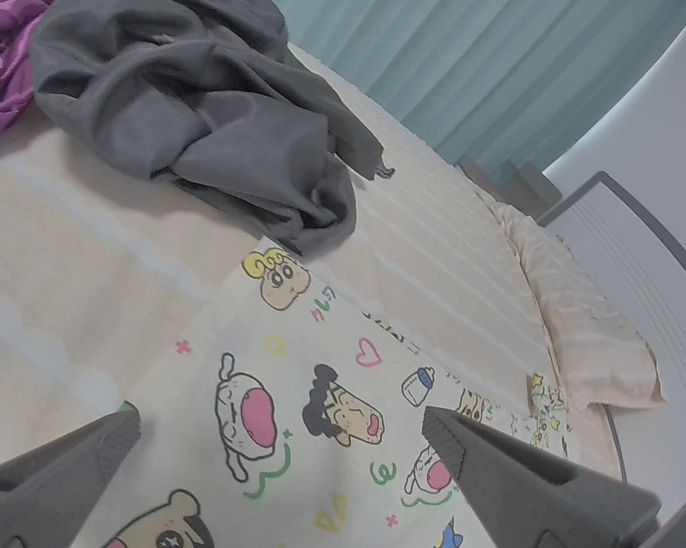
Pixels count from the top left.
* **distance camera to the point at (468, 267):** 18.9 in
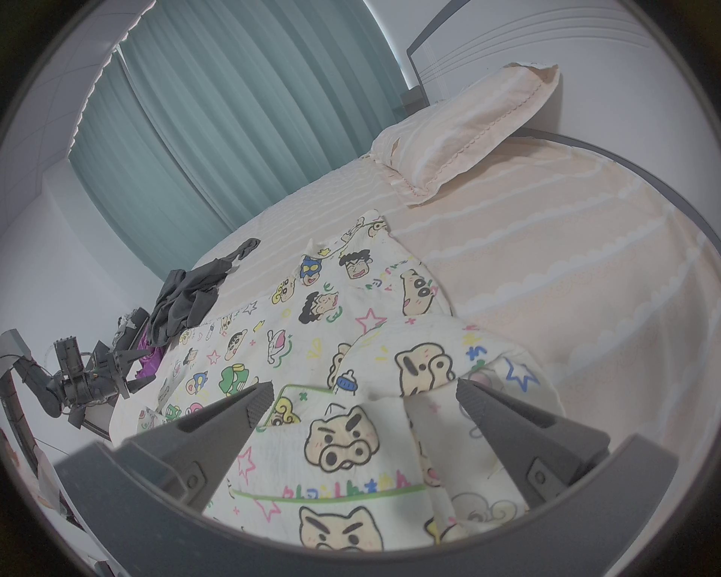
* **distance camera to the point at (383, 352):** 5.6 in
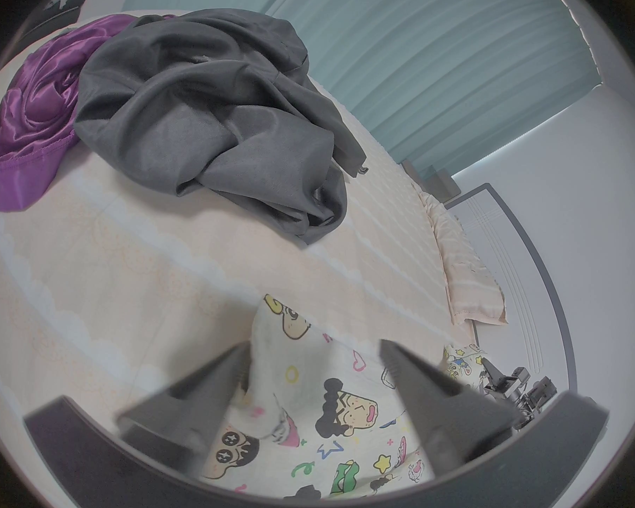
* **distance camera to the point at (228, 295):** 4.6 in
